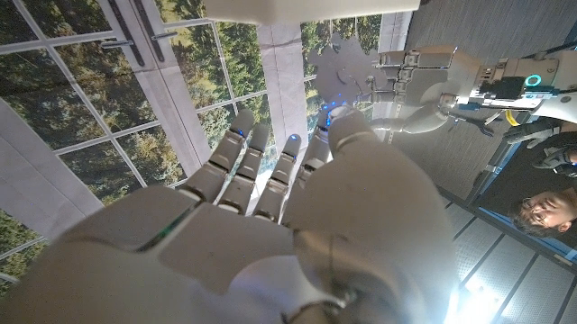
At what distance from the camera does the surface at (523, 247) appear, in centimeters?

The surface at (523, 247) sits about 152.6 cm away.

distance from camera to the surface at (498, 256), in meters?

Depth: 1.493 m.

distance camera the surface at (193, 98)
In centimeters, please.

57.6 cm.

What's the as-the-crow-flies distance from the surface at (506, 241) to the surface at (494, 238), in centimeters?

My estimate is 7.6 cm.

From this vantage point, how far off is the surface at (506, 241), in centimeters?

157.2 cm, roughly.

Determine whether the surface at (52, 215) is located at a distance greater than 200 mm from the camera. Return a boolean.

true

